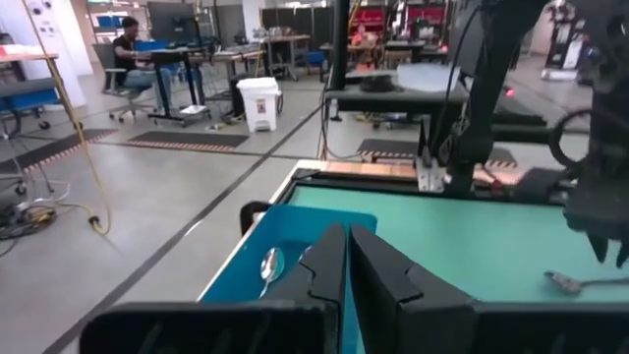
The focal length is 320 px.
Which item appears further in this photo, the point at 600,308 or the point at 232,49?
the point at 232,49

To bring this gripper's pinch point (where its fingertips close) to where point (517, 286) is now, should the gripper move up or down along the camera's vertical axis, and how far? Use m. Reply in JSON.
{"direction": "down", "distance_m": 0.134}

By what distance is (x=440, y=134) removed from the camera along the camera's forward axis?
0.887m

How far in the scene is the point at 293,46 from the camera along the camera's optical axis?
570.6 centimetres

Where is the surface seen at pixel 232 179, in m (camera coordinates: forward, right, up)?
(2.756, -0.734, 0.004)

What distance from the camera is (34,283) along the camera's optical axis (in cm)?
168.4

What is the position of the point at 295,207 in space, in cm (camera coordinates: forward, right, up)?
(55.0, -3.8, -4.8)

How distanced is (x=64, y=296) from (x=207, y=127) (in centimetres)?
282.9

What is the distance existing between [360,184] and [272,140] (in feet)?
9.748

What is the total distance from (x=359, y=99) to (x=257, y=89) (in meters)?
2.874

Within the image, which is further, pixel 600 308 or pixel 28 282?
pixel 28 282

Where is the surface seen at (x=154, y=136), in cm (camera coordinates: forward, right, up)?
(384.8, -197.3, 53.1)

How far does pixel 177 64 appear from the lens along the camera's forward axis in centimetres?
429.6

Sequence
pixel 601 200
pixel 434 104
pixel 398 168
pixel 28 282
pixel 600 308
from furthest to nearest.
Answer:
pixel 28 282 > pixel 434 104 > pixel 398 168 > pixel 601 200 > pixel 600 308

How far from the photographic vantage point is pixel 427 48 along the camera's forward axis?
11.292ft

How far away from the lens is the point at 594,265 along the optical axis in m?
0.483

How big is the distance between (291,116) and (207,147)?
139.8 centimetres

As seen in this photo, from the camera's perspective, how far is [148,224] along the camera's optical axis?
2.162 metres

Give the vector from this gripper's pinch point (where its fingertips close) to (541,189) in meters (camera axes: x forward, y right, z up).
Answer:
(0.265, 0.256, 0.008)

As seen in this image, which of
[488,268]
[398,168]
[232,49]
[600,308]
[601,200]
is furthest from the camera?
[232,49]

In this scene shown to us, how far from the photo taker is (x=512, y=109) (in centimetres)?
97.8

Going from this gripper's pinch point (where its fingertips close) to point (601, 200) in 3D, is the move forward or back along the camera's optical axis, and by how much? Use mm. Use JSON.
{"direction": "forward", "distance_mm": 195}

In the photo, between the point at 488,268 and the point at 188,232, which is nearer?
the point at 488,268

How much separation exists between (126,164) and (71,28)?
336.6 cm

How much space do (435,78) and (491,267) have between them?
0.712 metres

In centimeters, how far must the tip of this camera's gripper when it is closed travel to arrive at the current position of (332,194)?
60.5

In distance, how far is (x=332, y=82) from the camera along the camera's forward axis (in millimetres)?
1093
